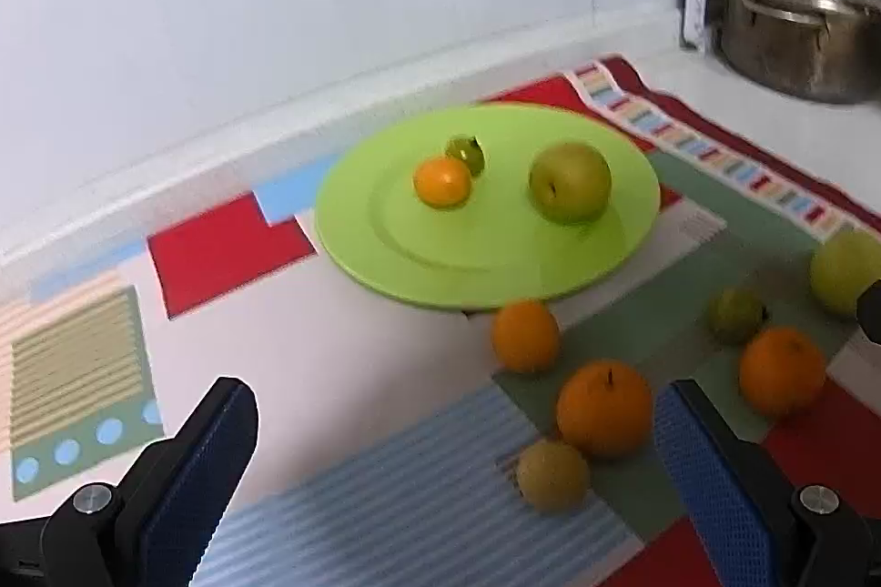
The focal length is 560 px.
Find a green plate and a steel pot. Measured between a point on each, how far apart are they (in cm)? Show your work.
Green plate: pixel (484, 253), depth ~ 32.5 cm
Steel pot: pixel (797, 40), depth ~ 43.0 cm
Gap across the image ~ 35.8 cm
Depth gap = 43.0 - 32.5 = 10.5 cm
Total distance = sqrt(gap across the image**2 + depth gap**2) = sqrt(35.8**2 + 10.5**2) = 37.3 cm
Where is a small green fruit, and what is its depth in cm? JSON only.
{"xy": [736, 315], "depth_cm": 24.7}
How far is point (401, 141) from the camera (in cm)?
41.5
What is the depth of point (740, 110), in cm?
45.5
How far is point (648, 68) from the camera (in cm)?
53.4
